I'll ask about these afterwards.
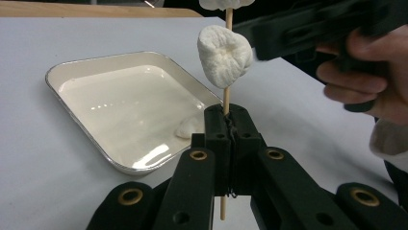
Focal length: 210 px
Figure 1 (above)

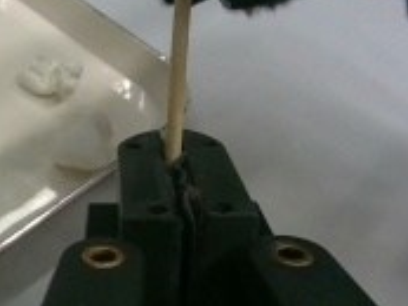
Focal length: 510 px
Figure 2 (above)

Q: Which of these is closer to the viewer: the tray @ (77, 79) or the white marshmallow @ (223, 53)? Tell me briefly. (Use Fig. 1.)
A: It's the white marshmallow.
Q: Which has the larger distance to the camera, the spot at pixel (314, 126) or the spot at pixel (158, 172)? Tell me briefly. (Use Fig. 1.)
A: The spot at pixel (314, 126) lies farther out.
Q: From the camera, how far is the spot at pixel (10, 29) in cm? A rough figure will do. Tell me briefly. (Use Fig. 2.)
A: Roughly 24 cm from the viewpoint.
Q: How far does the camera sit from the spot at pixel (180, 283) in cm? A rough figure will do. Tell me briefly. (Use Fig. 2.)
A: Roughly 8 cm.
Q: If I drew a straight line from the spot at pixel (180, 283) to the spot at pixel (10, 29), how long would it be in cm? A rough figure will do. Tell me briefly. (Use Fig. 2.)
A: Just about 20 cm.
